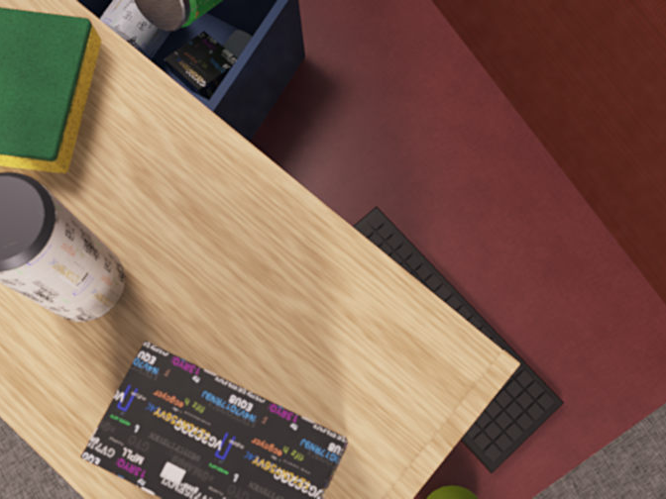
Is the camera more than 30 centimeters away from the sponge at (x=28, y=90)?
Yes
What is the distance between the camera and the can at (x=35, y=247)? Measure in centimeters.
Roughly 39.9 centimeters from the viewpoint.
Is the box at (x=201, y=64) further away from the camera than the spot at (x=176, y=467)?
Yes
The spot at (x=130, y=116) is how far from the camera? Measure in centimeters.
56.4 centimeters.
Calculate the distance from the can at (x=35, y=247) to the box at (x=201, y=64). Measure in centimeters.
Around 70.2 centimeters, point to point.
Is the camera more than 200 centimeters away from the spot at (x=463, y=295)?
No
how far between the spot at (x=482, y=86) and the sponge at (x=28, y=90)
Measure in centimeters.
Around 74.5 centimeters, point to point.
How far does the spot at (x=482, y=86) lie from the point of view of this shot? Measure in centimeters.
Roughly 114.2 centimeters from the viewpoint.
